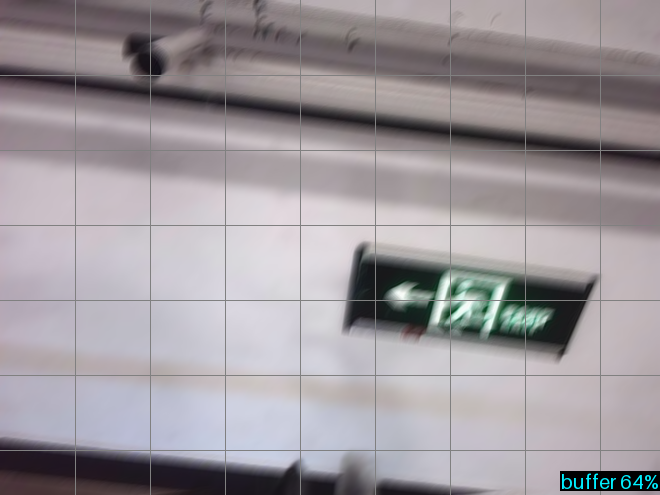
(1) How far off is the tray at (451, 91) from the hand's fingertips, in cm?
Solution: 32.5
